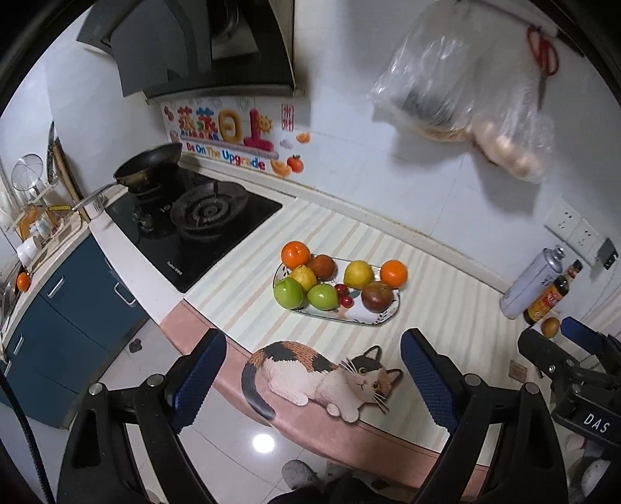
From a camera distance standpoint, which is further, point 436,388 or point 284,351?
point 284,351

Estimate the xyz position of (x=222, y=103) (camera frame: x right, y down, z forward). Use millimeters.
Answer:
(-309, -549, 640)

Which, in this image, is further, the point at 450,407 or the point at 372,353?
the point at 372,353

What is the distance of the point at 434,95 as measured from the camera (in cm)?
28.1

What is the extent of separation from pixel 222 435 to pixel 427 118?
1.373 m

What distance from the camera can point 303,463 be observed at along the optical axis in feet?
2.606

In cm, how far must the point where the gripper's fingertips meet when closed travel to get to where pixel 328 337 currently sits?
34.9

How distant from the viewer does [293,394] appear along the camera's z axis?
15.03 inches

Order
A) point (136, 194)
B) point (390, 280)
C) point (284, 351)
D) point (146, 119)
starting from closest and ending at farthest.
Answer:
point (284, 351) → point (390, 280) → point (136, 194) → point (146, 119)

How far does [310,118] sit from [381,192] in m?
0.275

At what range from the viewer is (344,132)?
531mm

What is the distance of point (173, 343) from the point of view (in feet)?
1.411

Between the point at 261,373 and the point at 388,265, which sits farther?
the point at 388,265

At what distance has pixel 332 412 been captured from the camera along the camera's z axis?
0.361 m

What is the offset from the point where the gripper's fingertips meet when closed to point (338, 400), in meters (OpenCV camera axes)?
(0.047, 0.211, 0.246)

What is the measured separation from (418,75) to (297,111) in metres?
0.373

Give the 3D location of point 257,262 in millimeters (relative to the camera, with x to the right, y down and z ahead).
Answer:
(-135, -2, 576)

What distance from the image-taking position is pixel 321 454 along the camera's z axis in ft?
1.085

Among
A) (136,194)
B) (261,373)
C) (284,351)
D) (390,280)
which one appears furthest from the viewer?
(136,194)

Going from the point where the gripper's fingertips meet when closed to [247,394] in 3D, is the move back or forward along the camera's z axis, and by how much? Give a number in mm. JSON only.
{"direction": "forward", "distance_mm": 244}

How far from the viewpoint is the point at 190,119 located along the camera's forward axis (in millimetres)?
762

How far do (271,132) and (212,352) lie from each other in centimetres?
70.3

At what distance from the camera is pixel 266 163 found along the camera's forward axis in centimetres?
73.8

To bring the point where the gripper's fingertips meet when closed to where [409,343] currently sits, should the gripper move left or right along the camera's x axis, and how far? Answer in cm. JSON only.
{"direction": "right", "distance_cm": 4.7}

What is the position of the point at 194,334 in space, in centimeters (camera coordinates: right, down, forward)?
(-24.7, 14.9, 44.2)

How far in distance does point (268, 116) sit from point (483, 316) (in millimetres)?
820

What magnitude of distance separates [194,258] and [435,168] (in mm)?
637
